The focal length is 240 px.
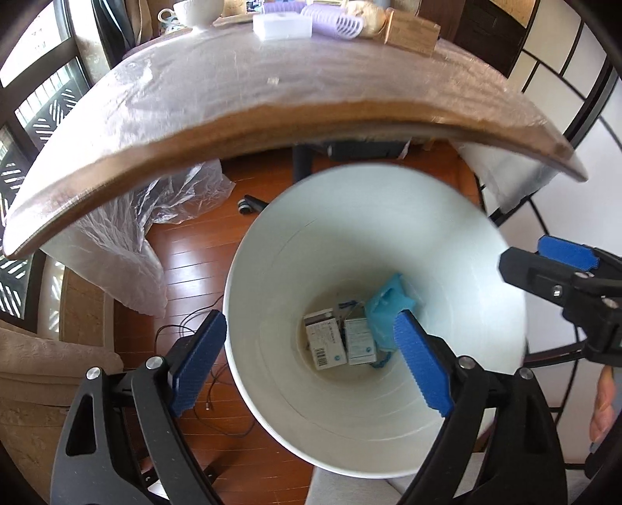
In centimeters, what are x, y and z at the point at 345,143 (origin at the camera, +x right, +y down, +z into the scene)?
(3.1, -9.3, 18.5)

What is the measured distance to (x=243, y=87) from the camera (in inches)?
4.34

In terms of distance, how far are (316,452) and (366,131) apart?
0.650ft

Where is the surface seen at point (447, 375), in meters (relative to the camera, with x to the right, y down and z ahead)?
(0.047, 0.041, 0.064)

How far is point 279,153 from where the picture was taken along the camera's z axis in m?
1.157

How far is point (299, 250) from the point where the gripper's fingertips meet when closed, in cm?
12.5

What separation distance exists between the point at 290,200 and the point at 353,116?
113 millimetres

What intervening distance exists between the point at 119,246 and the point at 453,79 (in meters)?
0.523

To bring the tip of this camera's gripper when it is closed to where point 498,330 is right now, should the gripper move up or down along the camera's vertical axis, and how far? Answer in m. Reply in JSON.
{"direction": "down", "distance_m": 0.047}

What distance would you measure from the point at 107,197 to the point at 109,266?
10.31 inches

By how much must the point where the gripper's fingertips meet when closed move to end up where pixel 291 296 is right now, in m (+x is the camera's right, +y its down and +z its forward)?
(-0.020, 0.015, 0.146)

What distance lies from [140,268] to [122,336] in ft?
2.652

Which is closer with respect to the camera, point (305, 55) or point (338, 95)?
point (338, 95)

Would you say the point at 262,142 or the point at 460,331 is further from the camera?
the point at 460,331

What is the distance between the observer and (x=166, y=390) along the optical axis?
0.190 ft

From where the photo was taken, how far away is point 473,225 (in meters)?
0.206

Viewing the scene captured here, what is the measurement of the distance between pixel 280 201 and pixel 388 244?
159 mm

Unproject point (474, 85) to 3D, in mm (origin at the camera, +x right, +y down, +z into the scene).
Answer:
(170, -174, 154)

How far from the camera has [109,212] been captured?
0.312m

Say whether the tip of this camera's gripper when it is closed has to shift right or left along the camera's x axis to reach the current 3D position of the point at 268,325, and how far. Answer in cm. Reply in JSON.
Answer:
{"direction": "left", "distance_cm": 3.8}

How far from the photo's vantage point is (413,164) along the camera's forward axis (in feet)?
3.958

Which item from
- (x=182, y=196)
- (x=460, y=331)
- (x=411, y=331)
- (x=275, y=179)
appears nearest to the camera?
(x=411, y=331)

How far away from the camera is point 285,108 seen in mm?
100

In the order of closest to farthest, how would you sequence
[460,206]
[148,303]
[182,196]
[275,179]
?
[460,206], [148,303], [182,196], [275,179]

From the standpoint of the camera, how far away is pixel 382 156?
21.2cm

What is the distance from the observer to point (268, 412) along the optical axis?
0.133 m

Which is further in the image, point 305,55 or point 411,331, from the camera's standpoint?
point 305,55
